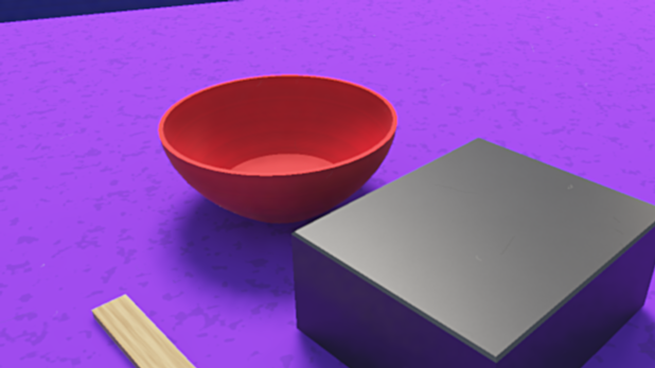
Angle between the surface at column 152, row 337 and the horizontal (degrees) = 0
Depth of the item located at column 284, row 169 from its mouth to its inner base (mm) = 30
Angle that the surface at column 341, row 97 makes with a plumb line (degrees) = 16
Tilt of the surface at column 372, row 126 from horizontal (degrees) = 63
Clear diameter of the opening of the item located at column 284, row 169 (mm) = 90
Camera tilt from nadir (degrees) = 60
